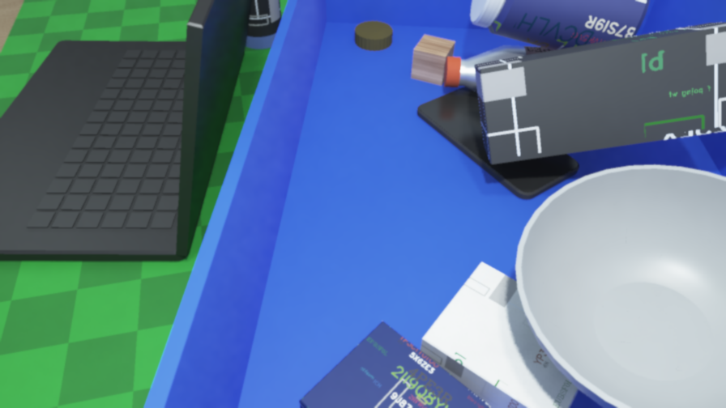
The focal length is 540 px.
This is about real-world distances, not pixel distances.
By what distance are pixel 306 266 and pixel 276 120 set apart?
0.366ft

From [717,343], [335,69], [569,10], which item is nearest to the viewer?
[717,343]

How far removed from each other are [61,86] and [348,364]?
433mm

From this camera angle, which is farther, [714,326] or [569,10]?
[569,10]

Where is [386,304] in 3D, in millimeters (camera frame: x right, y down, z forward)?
(17, 72, 384)

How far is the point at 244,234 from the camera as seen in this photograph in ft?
1.053

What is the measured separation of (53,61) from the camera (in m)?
0.581

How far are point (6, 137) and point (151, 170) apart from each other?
0.493ft

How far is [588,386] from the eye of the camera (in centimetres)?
25.7

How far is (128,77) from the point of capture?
56.3 centimetres

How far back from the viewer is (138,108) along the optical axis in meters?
0.524

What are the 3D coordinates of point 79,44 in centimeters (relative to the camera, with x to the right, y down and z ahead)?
(-32.0, -17.9, 60.7)

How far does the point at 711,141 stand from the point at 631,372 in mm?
299

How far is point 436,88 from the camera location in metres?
0.574

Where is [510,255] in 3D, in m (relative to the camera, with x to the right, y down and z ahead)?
(0.114, 0.040, 0.417)

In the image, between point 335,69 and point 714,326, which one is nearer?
point 714,326

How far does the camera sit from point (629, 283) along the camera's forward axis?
1.146 ft

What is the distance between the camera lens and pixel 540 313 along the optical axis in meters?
0.320

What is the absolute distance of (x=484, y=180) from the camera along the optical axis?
47.6 centimetres

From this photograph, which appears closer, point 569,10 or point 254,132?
point 254,132

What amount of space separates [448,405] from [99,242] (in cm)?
28.1

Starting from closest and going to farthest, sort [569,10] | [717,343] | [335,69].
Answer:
[717,343] < [569,10] < [335,69]

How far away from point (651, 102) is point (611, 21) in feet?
0.304
